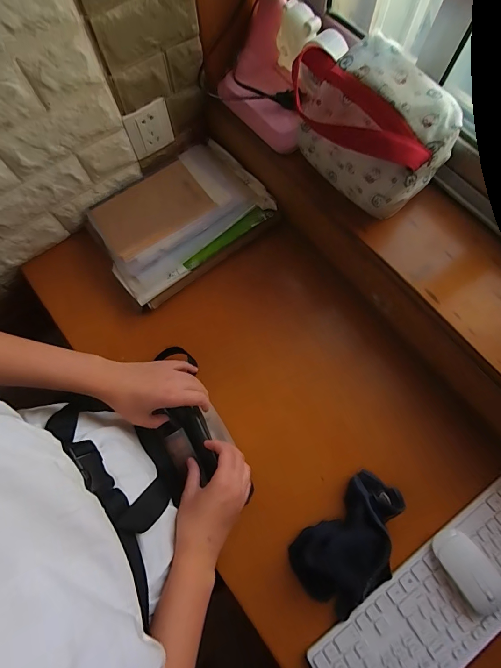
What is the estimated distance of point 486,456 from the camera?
55.8cm

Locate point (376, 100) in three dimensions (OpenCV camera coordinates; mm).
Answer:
(166, -307, 431)

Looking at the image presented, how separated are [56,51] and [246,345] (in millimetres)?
527

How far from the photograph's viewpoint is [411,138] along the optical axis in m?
0.42

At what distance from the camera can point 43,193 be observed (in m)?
0.58

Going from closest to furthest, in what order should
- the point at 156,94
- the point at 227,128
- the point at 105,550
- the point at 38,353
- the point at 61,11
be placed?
the point at 105,550 → the point at 38,353 → the point at 61,11 → the point at 156,94 → the point at 227,128

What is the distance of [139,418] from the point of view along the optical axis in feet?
1.40

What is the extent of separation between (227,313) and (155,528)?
406 millimetres

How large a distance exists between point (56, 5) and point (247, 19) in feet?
0.93

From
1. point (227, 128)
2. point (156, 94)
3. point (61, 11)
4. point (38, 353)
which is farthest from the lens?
point (227, 128)

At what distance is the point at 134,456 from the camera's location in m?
0.41

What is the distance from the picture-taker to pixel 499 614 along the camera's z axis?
1.522ft

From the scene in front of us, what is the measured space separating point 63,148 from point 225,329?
0.41 m

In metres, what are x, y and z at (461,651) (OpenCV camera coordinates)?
(0.295, 0.444, 0.458)

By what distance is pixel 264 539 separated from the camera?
1.748 feet

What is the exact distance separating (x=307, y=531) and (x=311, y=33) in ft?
2.53

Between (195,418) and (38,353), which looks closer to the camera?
(38,353)

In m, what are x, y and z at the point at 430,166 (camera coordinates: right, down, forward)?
(0.236, -0.220, 0.431)

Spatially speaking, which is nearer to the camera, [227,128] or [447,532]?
[447,532]

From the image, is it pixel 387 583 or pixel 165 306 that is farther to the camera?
pixel 165 306

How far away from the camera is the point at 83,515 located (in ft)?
0.89

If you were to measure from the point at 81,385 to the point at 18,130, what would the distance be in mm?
399

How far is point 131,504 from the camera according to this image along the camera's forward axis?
1.135 feet
